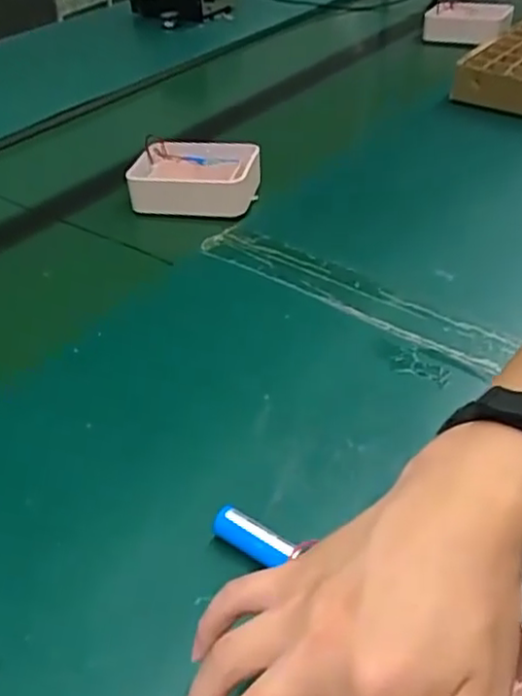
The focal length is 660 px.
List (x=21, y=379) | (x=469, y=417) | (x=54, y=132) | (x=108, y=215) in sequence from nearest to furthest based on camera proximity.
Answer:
(x=469, y=417), (x=21, y=379), (x=108, y=215), (x=54, y=132)

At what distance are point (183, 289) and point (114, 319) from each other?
0.069 metres

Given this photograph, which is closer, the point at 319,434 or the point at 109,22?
the point at 319,434

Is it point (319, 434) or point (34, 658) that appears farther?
point (319, 434)

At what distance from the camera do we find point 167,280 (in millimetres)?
595

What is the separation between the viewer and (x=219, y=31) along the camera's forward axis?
4.024 ft

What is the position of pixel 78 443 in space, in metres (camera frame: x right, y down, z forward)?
(-0.121, 0.064, 0.433)

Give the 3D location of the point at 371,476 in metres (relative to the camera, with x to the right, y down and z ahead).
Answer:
(0.069, 0.081, 0.421)

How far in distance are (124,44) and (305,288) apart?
0.891m

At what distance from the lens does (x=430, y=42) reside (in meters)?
1.110

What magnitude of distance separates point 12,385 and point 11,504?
0.116 metres

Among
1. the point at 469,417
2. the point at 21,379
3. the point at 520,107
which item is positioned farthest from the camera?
the point at 520,107

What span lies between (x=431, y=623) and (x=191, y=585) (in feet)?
0.508

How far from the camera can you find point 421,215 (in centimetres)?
93.5

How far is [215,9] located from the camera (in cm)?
128.1

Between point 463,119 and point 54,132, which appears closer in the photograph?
point 463,119

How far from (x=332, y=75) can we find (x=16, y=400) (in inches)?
30.42

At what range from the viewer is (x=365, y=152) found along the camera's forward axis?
3.013 feet

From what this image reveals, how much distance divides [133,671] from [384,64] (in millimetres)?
992

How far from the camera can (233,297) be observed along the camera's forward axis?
0.552 meters

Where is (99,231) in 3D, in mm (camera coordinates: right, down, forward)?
(-165, -118, 673)

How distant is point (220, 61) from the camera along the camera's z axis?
44.47 inches

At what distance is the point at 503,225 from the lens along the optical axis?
92.1 centimetres
